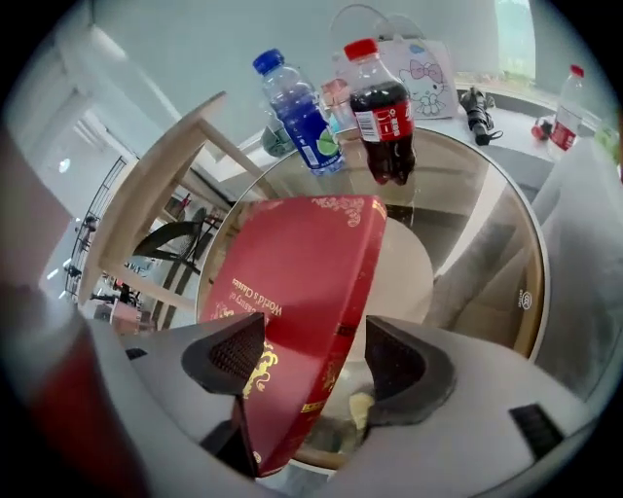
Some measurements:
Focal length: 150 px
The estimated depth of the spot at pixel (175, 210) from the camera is forty-six inches.
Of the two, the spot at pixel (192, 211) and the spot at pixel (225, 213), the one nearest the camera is the spot at pixel (192, 211).
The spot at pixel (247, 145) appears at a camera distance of thirty-four inches.
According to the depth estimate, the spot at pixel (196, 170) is forty-eight inches from the camera.
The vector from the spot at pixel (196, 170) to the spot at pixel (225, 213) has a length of twenty-two inches.
